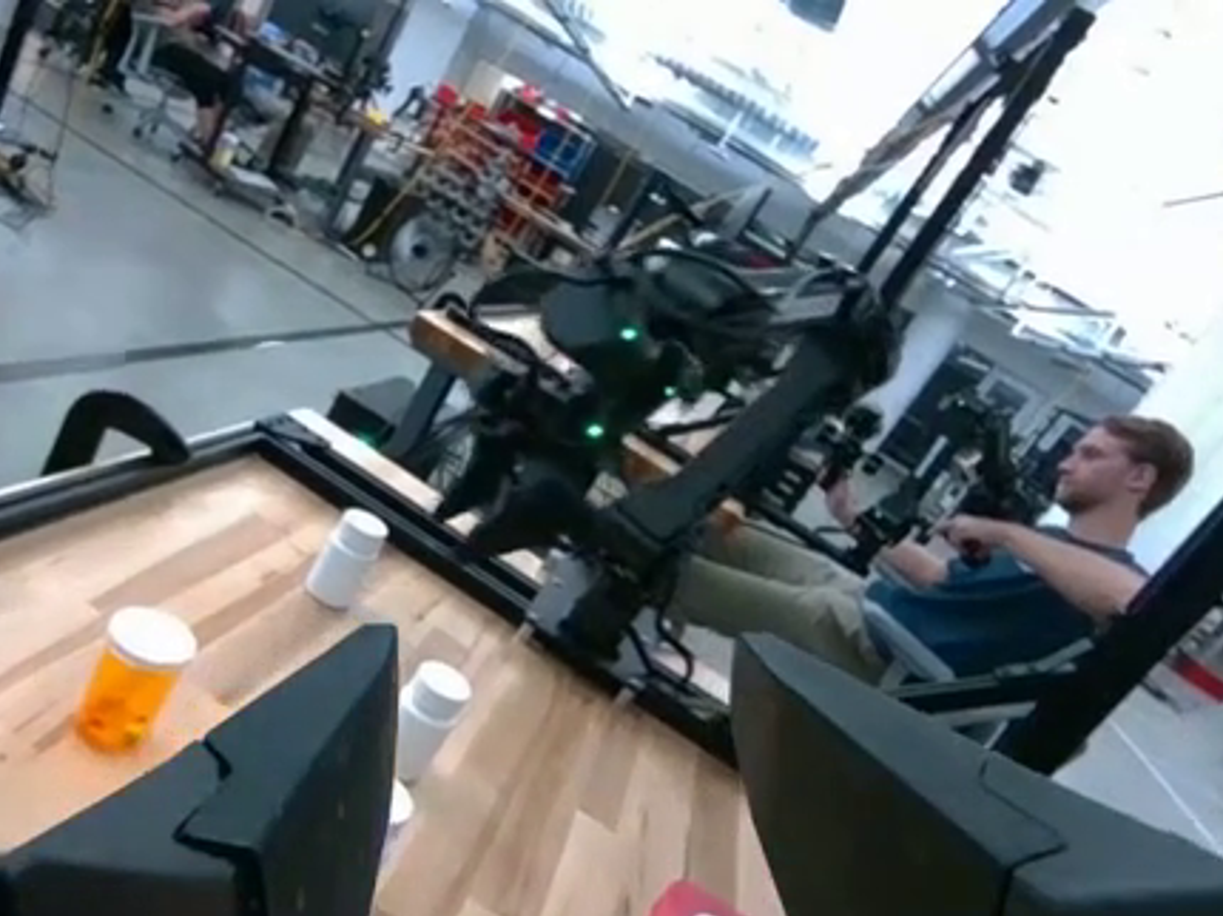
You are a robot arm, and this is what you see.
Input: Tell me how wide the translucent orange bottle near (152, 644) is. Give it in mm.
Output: 36 mm
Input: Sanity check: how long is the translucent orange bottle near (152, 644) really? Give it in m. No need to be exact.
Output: 0.08 m
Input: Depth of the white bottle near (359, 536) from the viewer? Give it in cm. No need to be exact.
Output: 70 cm
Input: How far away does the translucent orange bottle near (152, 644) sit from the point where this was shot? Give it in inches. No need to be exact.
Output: 18 in
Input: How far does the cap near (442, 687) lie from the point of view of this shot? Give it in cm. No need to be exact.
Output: 57 cm
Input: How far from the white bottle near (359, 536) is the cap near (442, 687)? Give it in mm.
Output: 175 mm
